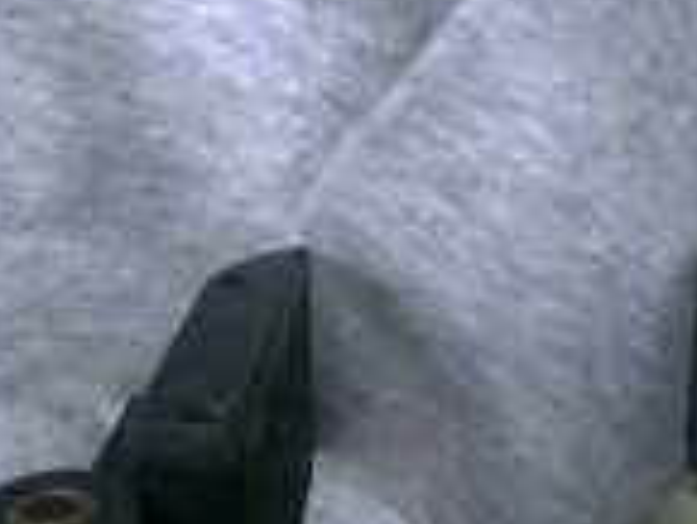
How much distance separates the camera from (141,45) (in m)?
0.10

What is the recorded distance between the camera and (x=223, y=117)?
10.6 cm

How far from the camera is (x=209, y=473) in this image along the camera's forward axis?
0.225ft

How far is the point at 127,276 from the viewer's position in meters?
0.11

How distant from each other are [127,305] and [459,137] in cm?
4.1

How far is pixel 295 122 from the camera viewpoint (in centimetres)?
10.0

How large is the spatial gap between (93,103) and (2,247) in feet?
0.05

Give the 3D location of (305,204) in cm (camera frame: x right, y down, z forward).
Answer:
(-0.4, -0.5, 9.4)

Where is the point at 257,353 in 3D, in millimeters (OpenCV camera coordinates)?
(-7, 7, 77)

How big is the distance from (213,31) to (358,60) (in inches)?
0.56

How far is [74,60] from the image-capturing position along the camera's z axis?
0.331ft

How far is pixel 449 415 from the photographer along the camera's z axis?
11.0 centimetres

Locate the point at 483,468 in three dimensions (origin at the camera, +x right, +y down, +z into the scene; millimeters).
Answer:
(15, 22, 111)

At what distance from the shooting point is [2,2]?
0.10 metres

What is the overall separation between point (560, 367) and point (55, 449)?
51 millimetres

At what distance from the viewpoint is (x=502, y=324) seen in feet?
0.34

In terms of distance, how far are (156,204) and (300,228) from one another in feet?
0.07
